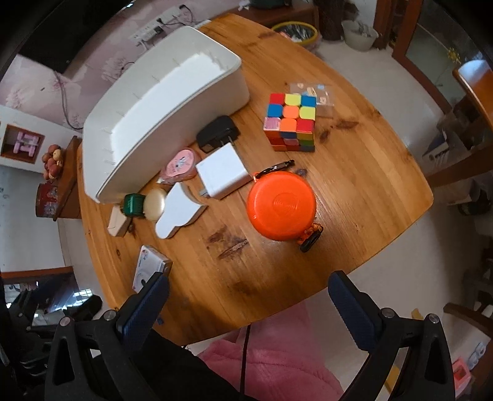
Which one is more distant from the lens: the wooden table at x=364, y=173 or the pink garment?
the pink garment

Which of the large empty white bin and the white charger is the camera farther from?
the large empty white bin

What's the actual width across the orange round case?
about 75 millimeters

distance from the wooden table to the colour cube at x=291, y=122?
about 113 millimeters

